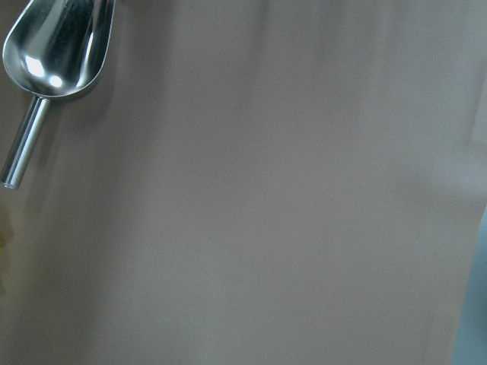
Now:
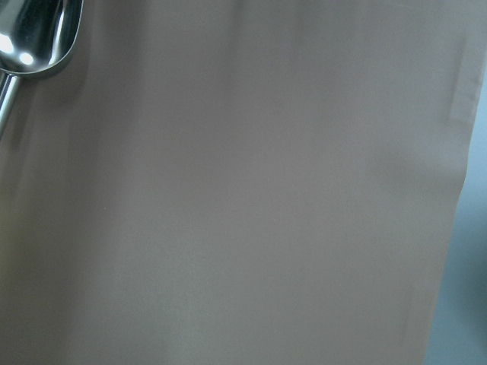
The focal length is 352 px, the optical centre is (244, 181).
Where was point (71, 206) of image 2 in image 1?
[94, 224]
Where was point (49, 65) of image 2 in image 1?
[77, 87]
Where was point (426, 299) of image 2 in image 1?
[447, 323]
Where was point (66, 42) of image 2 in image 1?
[94, 66]
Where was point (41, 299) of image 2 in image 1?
[62, 316]
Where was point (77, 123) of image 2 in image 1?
[103, 143]
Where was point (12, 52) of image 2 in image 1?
[43, 75]
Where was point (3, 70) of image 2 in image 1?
[34, 93]
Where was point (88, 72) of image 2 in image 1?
[114, 94]
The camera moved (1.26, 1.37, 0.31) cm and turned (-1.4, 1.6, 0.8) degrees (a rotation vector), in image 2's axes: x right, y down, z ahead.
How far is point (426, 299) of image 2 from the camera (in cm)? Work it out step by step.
Match in image 1: (447, 323)
Lens distortion: small
Corrected for the turn = (447, 323) rotated by (1.4, -1.6, -0.8) degrees = (434, 308)
Parallax in y = 308 - 299 = 9 px, too small to triangulate
Depth by eye ≈ 44.0 cm
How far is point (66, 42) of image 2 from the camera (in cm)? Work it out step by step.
Match in image 1: (94, 66)
Lens distortion: small
Corrected for the turn = (94, 66) rotated by (1.4, -1.6, -0.8) degrees = (79, 57)
Parallax in y = 57 - 42 = 15 px
Pixels from centre = 57 - 181 = -124 px
Depth = (focal length · move down - pixels from centre · move ahead) / parallax = (352 · 1.37 - (-124) · 0.31) / 15 = (482.24 - (-38.44)) / 15 = 520.68 / 15 = 34.7 cm
